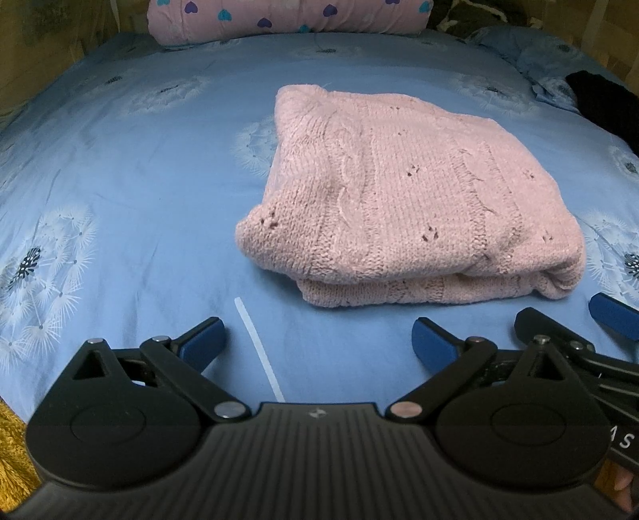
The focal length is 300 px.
Query: Depth comparison between the spot at (x=135, y=90) and the spot at (x=336, y=285): which is farther?
A. the spot at (x=135, y=90)
B. the spot at (x=336, y=285)
Result: A
Query: Depth estimate for the spot at (x=461, y=483), please.
A. 59 mm
B. 37 mm
Result: B
Query: Which is nearer to the camera, would you say: the spot at (x=212, y=206) or the spot at (x=109, y=306)?
A. the spot at (x=109, y=306)
B. the spot at (x=212, y=206)
Result: A
Query: Give me the range from the camera to the spot at (x=270, y=65).
A. 180 mm
B. 300 mm
C. 501 mm
D. 837 mm
Result: C
Query: Looking at this photo, what's the depth of the spot at (x=90, y=96)?
A. 535 mm
B. 946 mm
C. 1676 mm
Result: A
Query: Any idea how far the spot at (x=135, y=90) is from the spot at (x=270, y=65)?
A. 303 mm
B. 185 mm
C. 113 mm
Result: A
